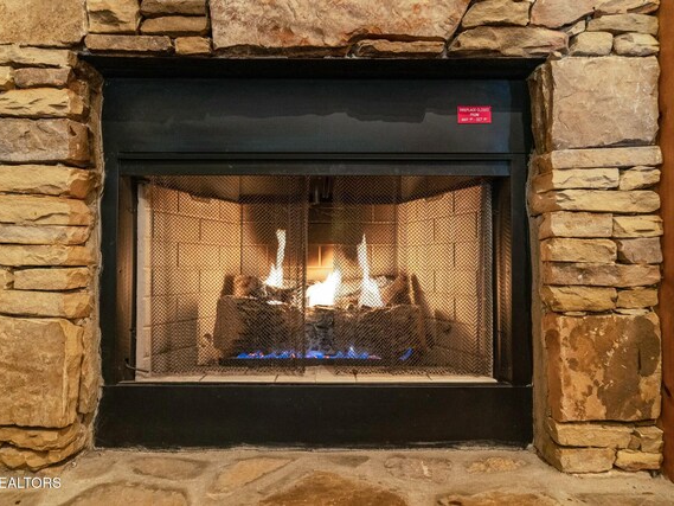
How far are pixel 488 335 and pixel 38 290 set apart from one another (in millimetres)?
1787

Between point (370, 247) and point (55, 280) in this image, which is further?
point (370, 247)

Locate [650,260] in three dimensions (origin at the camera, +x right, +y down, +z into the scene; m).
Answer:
(1.12, 0.03, 1.59)

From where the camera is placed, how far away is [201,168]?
1816 millimetres

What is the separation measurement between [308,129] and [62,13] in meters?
0.98

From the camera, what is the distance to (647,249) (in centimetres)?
159

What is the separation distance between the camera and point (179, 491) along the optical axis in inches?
59.1

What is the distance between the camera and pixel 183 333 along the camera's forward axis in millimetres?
2007

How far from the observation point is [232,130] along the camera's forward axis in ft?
5.92

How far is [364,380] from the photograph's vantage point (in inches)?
73.6

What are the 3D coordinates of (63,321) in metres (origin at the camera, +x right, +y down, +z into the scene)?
(-0.99, 0.25, 1.60)

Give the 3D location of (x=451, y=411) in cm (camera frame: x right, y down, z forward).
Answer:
(47, 64, 181)

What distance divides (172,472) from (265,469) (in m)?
0.34

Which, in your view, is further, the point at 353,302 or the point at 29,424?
the point at 353,302

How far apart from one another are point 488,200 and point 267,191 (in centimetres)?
97

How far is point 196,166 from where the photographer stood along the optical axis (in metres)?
1.82

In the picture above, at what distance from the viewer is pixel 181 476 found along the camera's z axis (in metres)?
1.59

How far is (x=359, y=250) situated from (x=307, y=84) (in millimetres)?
755

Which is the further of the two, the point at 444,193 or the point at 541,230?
the point at 444,193

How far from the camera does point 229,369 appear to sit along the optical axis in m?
1.99

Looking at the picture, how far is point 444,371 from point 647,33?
1.52 metres
